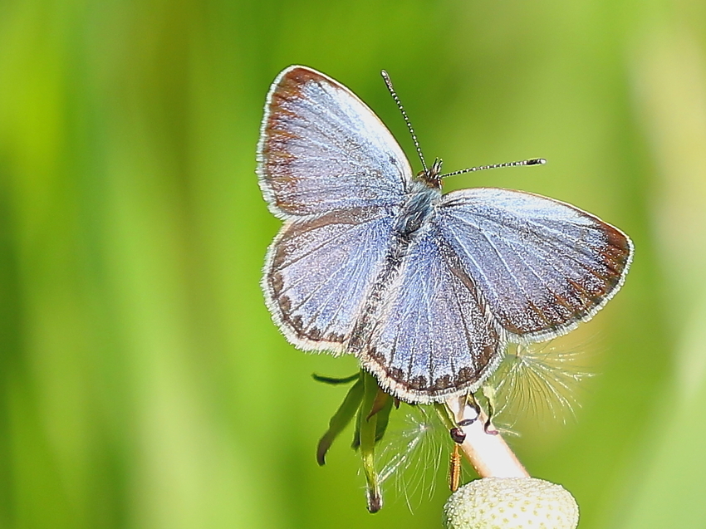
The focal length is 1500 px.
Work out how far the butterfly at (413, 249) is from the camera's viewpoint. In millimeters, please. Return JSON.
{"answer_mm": 117}
